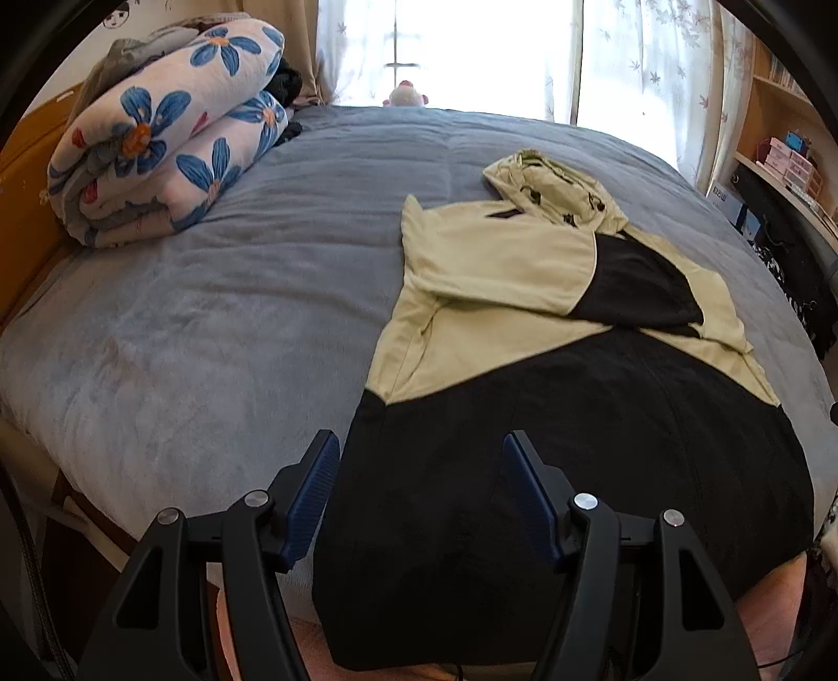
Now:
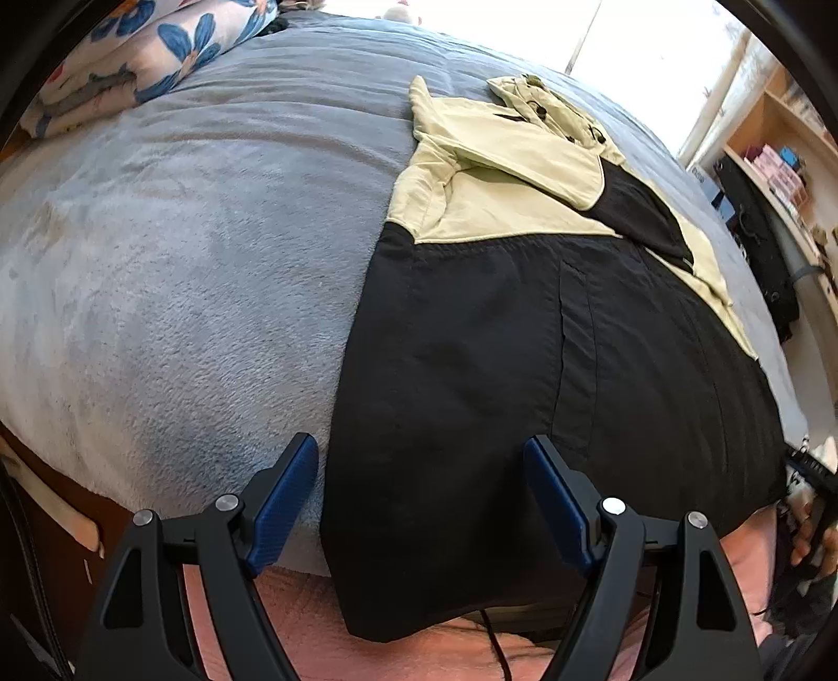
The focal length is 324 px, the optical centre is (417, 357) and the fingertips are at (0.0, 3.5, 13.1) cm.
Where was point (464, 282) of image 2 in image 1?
[421, 434]
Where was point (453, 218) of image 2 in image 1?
[423, 370]
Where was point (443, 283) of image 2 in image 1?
[406, 437]
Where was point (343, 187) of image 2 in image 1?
[338, 349]
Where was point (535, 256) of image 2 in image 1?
[495, 392]
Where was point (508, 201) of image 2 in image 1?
[482, 332]
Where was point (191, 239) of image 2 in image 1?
[231, 405]
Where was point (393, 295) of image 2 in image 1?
[364, 453]
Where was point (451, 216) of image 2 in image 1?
[422, 367]
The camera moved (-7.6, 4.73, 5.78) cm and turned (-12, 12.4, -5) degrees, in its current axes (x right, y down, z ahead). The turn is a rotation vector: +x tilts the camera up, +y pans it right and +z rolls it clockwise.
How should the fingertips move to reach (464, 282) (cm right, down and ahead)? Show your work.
Match in image 1: (421, 434)
Lens distortion: small
With the camera's turn undone = (421, 434) rotated by (12, -12.4, 5) degrees = (347, 362)
Disparity in x = 347 − 464 = -117 px
Pixels from centre = 347 − 417 = -70 px
Depth = (focal length × move right − pixels from centre × move ahead) / disparity = (324 × (-7.6) − (-70) × 5.78) / (-117) = (-2462.4 − (-404.6)) / (-117) = -2057.8 / (-117) = 17.6 cm
Right of the camera = (x − centre x) × depth / focal length = (464 − 417) × 17.6 / 324 = 2.6 cm
Down from the camera = (y − centre y) × depth / focal length = (282 − 357) × 17.6 / 324 = -4.1 cm
From the fingertips = (right, down, depth) − fingertips = (2.6, -4.1, 17.6) − (0.0, 3.5, 13.1) = (2.6, -7.6, 4.5) cm
Between the fingers? no
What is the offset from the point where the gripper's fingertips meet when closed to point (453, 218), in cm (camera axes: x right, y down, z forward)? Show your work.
Match in image 1: (423, 370)
Lens distortion: small
With the camera's turn undone = (423, 370) rotated by (12, -12.4, 5) degrees = (353, 298)
Disparity in x = 353 − 453 = -100 px
Pixels from centre = 353 − 417 = -64 px
Depth = (focal length × move right − pixels from centre × move ahead) / disparity = (324 × (-7.6) − (-64) × 5.78) / (-100) = (-2462.4 − (-369.92)) / (-100) = -2092.48 / (-100) = 20.9 cm
Right of the camera ≈ 2.5 cm
Down from the camera ≈ -9.6 cm
From the fingertips = (right, down, depth) − fingertips = (2.5, -9.6, 20.9) − (0.0, 3.5, 13.1) = (2.5, -13.1, 7.8) cm
Between the fingers? no
